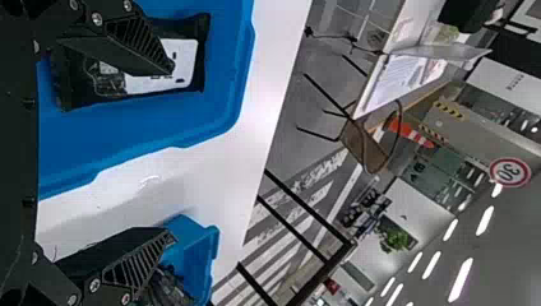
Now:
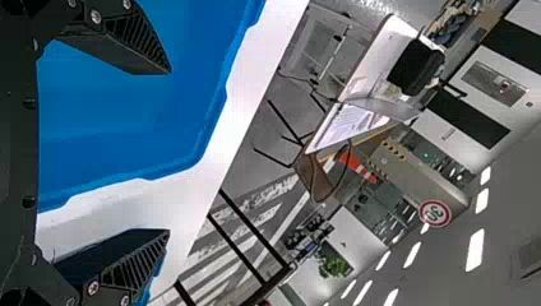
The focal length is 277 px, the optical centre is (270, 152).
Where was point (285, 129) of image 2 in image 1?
[326, 102]
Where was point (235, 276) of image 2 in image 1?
[296, 257]
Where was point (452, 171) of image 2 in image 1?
[524, 124]
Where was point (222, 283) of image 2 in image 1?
[284, 265]
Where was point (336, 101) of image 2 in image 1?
[381, 53]
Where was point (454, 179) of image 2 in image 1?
[528, 132]
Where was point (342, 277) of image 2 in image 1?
[406, 250]
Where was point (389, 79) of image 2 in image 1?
[441, 19]
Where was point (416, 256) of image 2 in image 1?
[490, 222]
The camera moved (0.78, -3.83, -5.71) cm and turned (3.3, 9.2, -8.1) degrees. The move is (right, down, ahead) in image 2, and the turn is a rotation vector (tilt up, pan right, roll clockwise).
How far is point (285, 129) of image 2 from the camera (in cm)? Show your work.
Same point in image 1: (326, 102)
Lens distortion: small
Without the rotation = (326, 102) rotated by (-3.3, -9.2, 8.1) degrees = (286, 124)
Parallax in y = 124 - 129 = -5 px, too small to triangulate
Depth ≈ 268.0 cm
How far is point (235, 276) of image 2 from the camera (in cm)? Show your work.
Same point in image 1: (296, 257)
Lens distortion: small
Without the rotation = (296, 257) rotated by (-3.3, -9.2, 8.1) degrees = (235, 275)
Parallax in y = 275 - 276 = -1 px, too small to triangulate
Depth ≈ 597.9 cm
